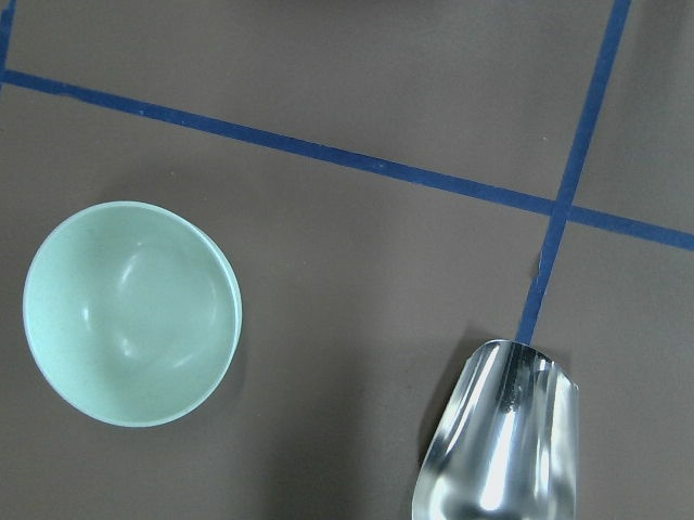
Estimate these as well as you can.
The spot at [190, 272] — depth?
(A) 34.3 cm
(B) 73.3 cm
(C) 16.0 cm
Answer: (A) 34.3 cm
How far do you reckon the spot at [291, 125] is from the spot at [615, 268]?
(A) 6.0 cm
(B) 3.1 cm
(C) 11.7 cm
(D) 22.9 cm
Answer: (D) 22.9 cm
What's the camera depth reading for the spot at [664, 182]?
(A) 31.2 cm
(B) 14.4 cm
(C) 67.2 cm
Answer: (A) 31.2 cm
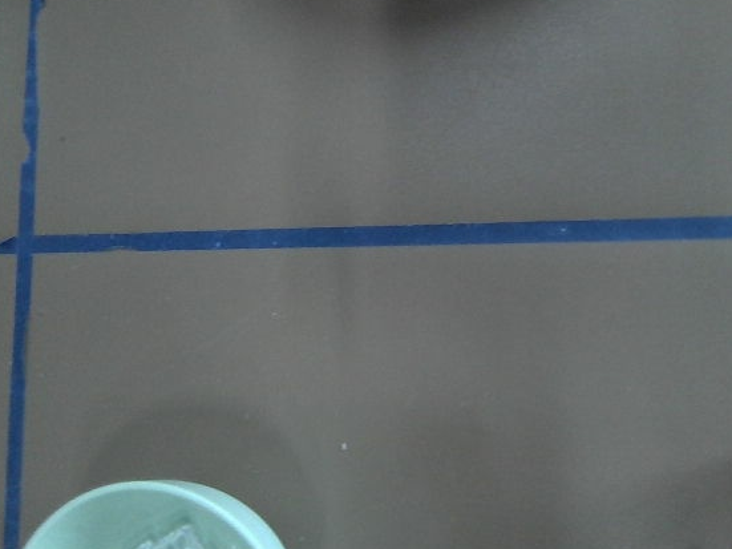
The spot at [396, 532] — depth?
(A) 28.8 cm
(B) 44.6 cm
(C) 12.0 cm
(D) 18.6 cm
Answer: (A) 28.8 cm
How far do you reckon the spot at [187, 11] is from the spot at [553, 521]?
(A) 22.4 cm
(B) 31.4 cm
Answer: (B) 31.4 cm
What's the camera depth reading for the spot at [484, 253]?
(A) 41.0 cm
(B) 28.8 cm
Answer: (B) 28.8 cm
